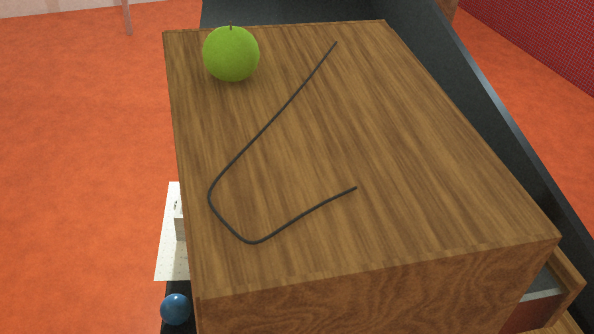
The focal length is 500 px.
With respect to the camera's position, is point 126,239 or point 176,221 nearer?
point 176,221

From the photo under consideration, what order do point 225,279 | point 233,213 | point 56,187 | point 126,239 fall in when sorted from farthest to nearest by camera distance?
point 56,187 → point 126,239 → point 233,213 → point 225,279

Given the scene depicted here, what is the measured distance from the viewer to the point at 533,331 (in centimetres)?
82.6

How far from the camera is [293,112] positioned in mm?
554

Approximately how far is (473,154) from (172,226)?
2.470ft

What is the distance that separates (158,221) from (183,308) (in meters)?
1.178

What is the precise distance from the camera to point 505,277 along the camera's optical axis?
47.1 centimetres

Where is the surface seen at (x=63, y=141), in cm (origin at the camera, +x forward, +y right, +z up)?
(233.8, -109.1, 11.9)

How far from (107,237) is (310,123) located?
5.324 ft

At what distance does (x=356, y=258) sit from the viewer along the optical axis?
1.348ft

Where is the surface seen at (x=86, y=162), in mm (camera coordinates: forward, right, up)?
(2244, -946, 19)

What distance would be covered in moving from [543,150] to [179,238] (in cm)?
214.5

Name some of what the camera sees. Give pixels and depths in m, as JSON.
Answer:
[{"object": "ball", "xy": [175, 309], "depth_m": 0.895}]

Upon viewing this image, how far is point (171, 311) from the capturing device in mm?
894

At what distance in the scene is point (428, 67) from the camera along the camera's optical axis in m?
1.434

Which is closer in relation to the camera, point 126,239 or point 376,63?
point 376,63

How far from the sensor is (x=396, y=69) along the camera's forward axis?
64.1cm

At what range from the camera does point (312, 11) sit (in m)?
1.958
